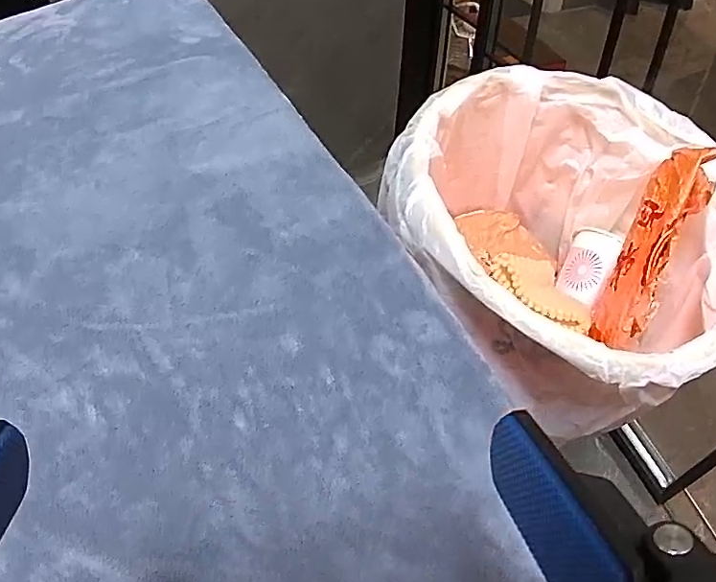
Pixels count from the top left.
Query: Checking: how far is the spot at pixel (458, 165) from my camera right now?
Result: 44.1 centimetres
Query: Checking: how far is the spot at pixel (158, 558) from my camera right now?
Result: 19.6 centimetres
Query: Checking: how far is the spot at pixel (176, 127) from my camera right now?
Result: 34.8 centimetres
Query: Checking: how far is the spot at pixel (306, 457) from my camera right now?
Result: 23.0 centimetres
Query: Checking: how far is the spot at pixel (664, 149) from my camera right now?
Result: 39.0 centimetres
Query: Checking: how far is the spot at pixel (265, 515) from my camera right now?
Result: 21.3 centimetres
